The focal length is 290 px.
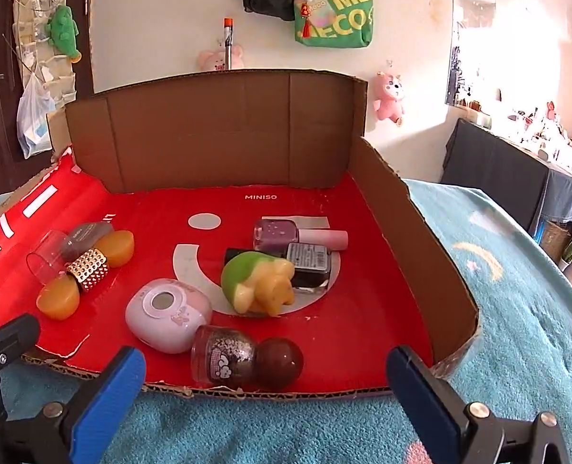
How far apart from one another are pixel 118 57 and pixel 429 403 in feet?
5.14

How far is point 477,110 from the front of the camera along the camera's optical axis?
3.926 ft

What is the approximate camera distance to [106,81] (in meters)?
1.10

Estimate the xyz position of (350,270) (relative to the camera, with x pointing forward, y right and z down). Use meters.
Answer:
(0.224, 0.050, 0.029)

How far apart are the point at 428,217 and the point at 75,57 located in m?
1.37

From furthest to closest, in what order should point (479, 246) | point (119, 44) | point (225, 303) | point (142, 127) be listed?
point (119, 44), point (142, 127), point (479, 246), point (225, 303)

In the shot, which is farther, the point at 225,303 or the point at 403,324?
the point at 225,303

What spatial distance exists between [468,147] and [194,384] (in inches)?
60.11

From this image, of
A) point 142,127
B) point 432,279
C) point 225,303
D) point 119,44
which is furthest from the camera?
point 119,44

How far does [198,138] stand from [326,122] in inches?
5.62

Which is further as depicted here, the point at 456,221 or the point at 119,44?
the point at 119,44

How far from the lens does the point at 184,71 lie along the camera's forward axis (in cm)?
113.2

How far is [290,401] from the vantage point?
13.4cm

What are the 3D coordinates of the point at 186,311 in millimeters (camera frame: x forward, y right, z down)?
(152, -55, 44)

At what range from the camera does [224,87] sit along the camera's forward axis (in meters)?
0.28

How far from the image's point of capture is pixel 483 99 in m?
1.17

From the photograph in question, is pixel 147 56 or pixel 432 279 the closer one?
pixel 432 279

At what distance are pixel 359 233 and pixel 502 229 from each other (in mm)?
237

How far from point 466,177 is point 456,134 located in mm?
251

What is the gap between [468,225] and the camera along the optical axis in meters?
0.31

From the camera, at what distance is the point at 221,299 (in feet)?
0.63

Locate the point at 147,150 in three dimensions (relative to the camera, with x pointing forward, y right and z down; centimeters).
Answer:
(31.2, -16.2, -10.2)

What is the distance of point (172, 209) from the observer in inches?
11.63
